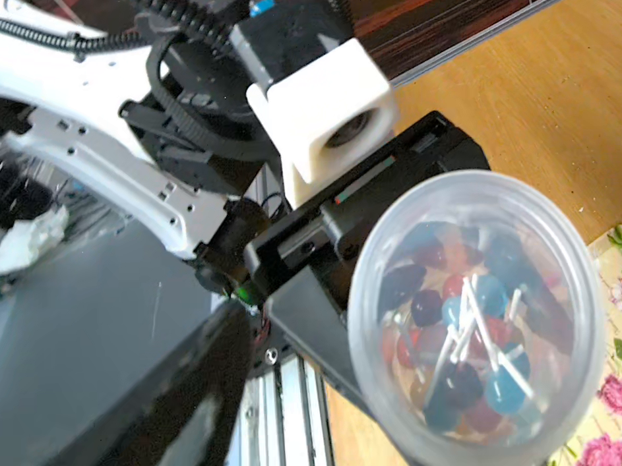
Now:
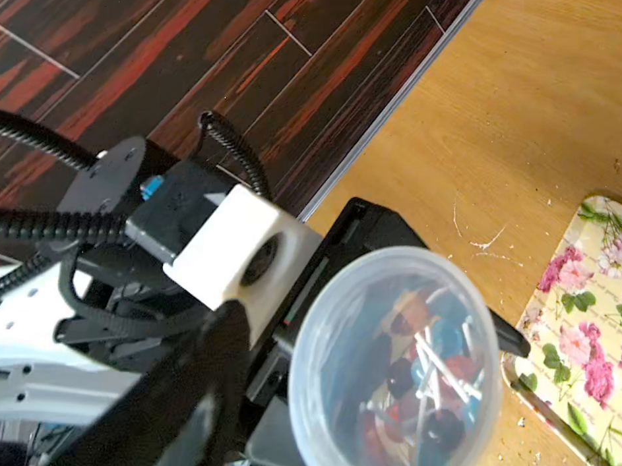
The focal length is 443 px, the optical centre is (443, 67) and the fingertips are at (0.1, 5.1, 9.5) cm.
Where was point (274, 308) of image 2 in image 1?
[328, 182]
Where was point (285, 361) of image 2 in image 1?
[325, 237]
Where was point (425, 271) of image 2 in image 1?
[524, 214]
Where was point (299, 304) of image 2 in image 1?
[355, 189]
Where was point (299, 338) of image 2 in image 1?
[377, 227]
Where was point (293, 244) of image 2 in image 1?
[383, 127]
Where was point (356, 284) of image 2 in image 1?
[444, 195]
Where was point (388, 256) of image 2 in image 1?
[495, 182]
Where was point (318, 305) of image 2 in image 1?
[403, 200]
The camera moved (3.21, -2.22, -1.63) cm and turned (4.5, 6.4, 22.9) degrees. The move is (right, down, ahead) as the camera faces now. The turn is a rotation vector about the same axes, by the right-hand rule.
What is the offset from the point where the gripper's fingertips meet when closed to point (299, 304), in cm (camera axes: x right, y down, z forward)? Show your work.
In image 1: (355, 189)
Lens distortion: small
Without the rotation = (355, 189) rotated by (-4.5, -6.4, -22.9) degrees = (365, 266)
Disparity in x = 365 − 299 = 66 px
Pixels from centre = 365 − 443 = -78 px
Depth = (focal length × move right − pixels from centre × move ahead) ÷ disparity = (443 × 3.21 − (-78) × (-1.63)) ÷ 66 = (1422.03 − 127.14) ÷ 66 = 1294.89 ÷ 66 = 19.6 cm
Right of the camera ≈ -6.4 cm
Down from the camera ≈ 9.9 cm
Offset = (right, down, depth) − fingertips = (-6.4, 9.9, 19.6) − (0.1, 5.1, 9.5) = (-6.5, 4.8, 10.1) cm
Between the fingers? no
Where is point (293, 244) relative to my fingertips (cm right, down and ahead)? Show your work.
In image 1: (383, 127)
Lens distortion: small
Without the rotation = (383, 127) rotated by (-4.5, -6.4, -22.9) degrees = (368, 193)
Disparity in x = 368 − 293 = 75 px
Pixels from centre = 368 − 443 = -75 px
Depth = (focal length × move right − pixels from centre × move ahead) ÷ disparity = (443 × 3.21 − (-75) × (-1.63)) ÷ 75 = (1422.03 − 122.25) ÷ 75 = 1299.78 ÷ 75 = 17.3 cm
Right of the camera ≈ -5.9 cm
Down from the camera ≈ 6.5 cm
Offset = (right, down, depth) − fingertips = (-5.9, 6.5, 17.3) − (0.1, 5.1, 9.5) = (-6.0, 1.4, 7.8) cm
Between the fingers? no
